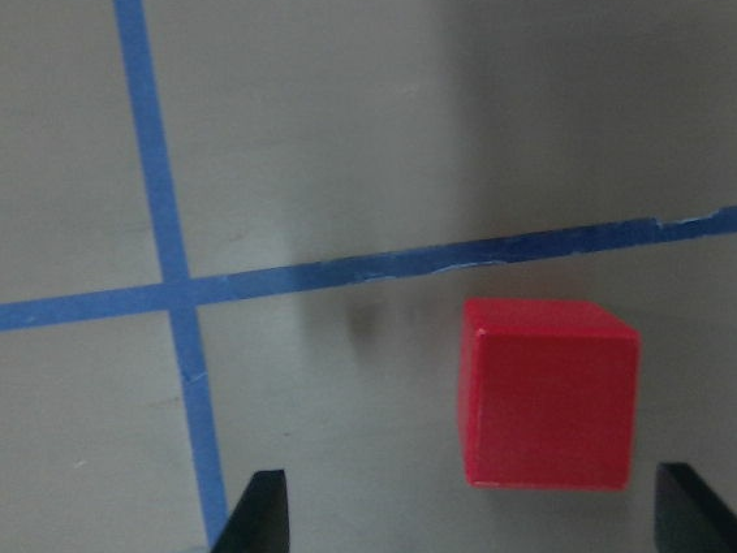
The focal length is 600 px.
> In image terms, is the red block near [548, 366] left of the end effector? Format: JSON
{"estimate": false}
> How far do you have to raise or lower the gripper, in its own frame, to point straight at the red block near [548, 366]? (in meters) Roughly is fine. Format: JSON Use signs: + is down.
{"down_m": -0.03}
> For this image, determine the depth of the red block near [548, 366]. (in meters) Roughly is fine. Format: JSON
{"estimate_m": 0.17}
